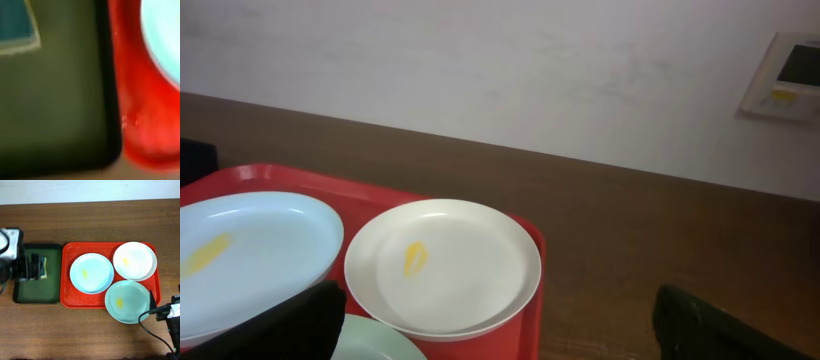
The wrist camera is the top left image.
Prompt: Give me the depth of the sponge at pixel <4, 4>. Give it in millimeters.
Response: 374 millimeters

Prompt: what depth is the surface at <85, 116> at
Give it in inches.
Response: 16 inches

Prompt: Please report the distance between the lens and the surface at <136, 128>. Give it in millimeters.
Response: 412 millimeters

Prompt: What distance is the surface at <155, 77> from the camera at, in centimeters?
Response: 41 centimeters

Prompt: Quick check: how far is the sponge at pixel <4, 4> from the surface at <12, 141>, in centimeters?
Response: 13 centimeters

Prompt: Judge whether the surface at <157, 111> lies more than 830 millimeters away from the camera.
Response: No

